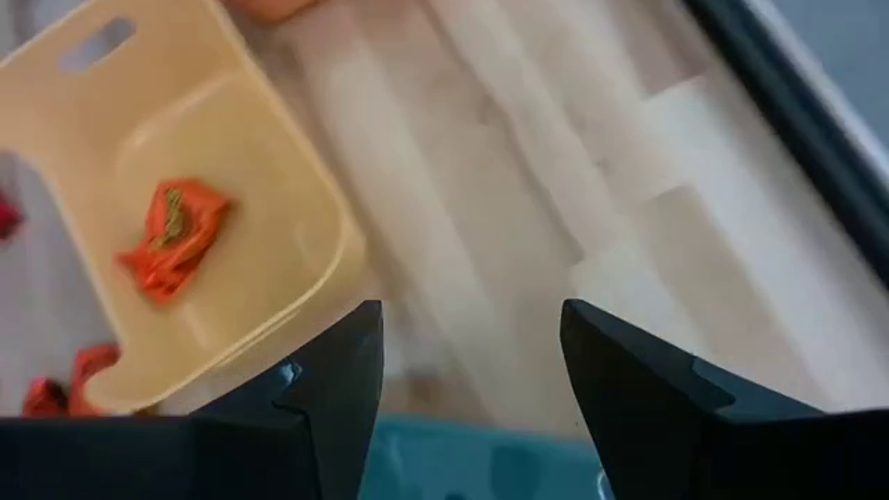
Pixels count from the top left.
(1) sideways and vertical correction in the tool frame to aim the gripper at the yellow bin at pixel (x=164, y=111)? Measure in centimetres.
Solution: Left by 19.8 centimetres and up by 3.5 centimetres.
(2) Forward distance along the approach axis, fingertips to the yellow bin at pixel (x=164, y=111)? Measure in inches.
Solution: About 8.6 inches.
